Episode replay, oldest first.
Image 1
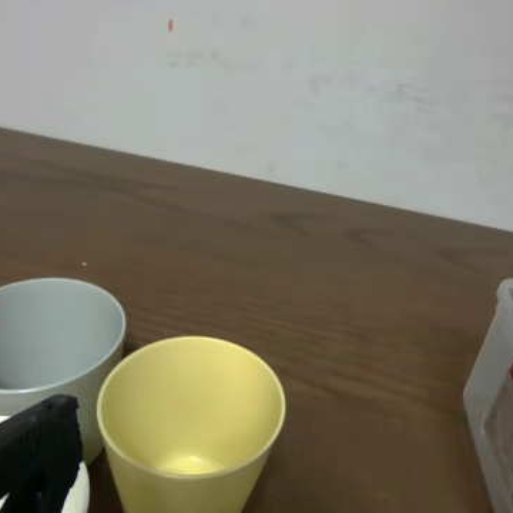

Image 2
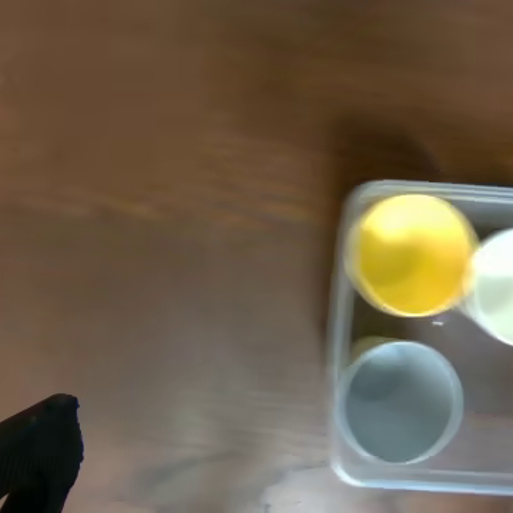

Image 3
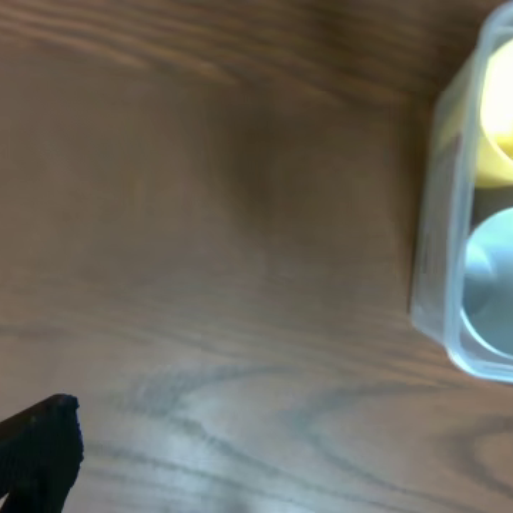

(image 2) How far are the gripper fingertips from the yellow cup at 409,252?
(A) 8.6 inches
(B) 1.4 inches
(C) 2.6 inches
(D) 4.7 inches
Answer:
A
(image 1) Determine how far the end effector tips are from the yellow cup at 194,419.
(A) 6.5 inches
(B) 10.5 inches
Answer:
A
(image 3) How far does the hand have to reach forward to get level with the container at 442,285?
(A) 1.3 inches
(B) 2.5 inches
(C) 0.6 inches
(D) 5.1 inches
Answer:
D
